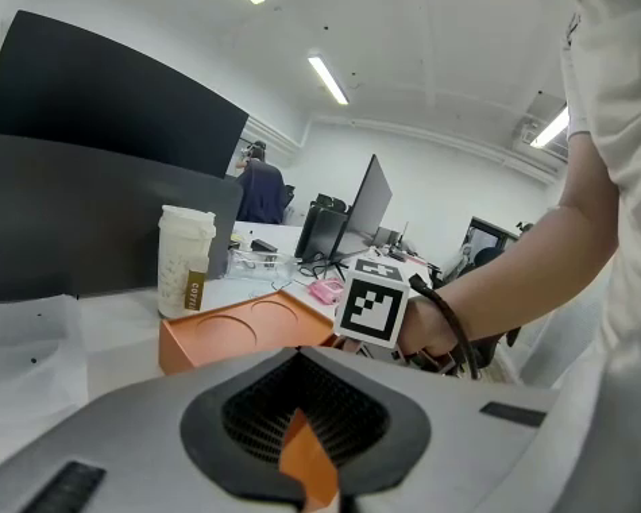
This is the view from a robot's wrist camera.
Between point x=324, y=246 and point x=398, y=81, what's closest to the camera? Tell me briefly.
Answer: Point x=324, y=246.
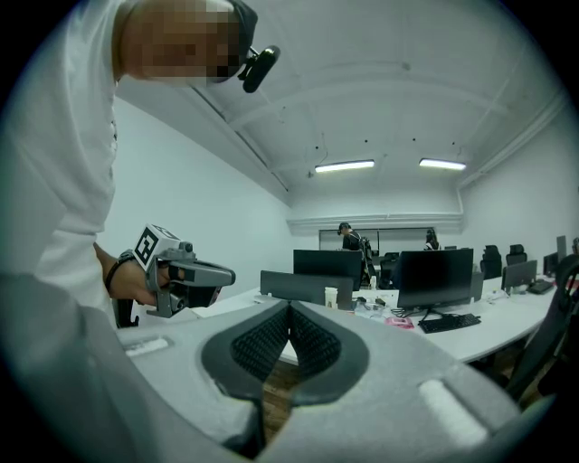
Between point x=388, y=186 and point x=243, y=130, what's closest to the camera? Tell me briefly.
Answer: Point x=243, y=130.
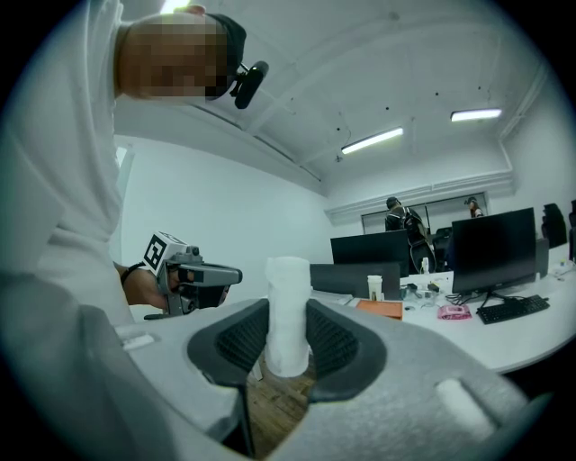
Between point x=372, y=217 and point x=229, y=222, what's closest to the camera? Tell me briefly.
Answer: Point x=229, y=222.
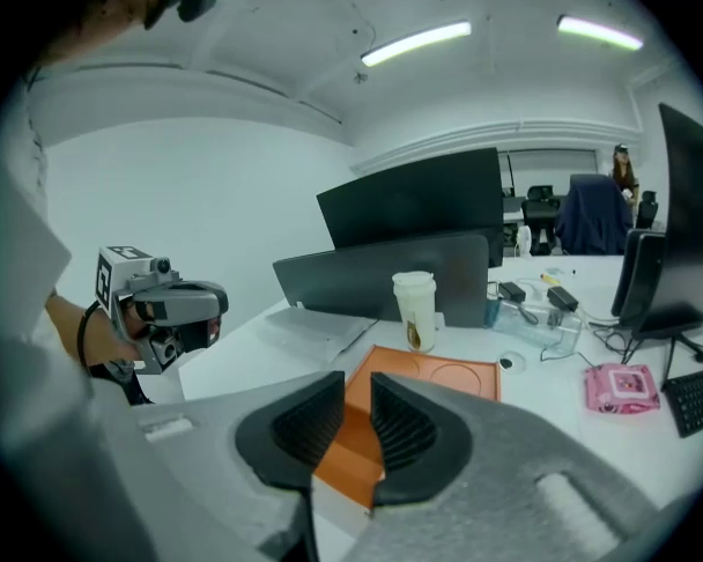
Between point x=202, y=330 and point x=490, y=184, what's closest to the camera? Tell me briefly.
Answer: Point x=202, y=330.
